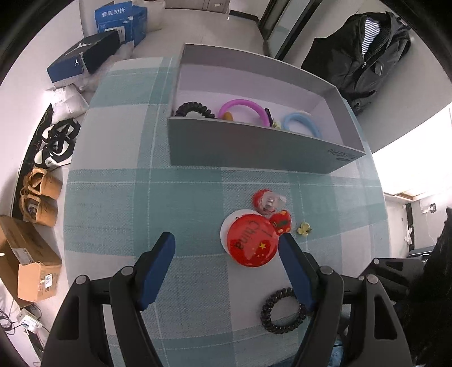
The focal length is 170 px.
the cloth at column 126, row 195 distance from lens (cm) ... 12
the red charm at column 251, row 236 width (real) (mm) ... 41
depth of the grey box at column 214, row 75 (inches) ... 6
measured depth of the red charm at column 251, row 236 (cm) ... 13
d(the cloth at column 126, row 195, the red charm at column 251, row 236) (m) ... 0.11
